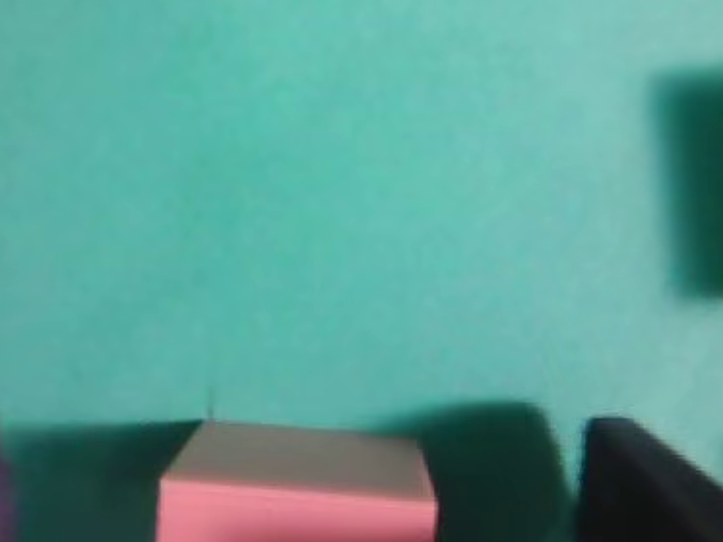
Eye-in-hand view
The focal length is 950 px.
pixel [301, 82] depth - 13.0 cm
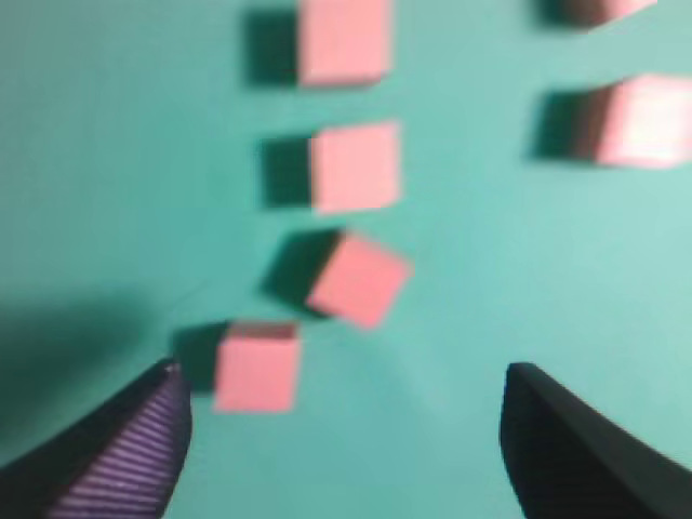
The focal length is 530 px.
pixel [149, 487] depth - 8.2 cm
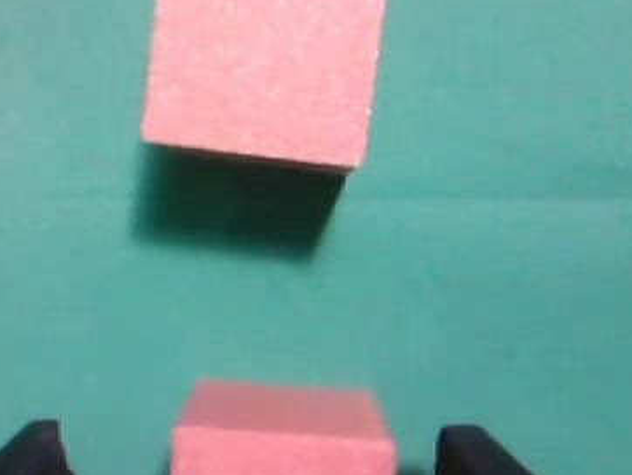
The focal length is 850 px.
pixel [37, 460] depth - 10.0 cm
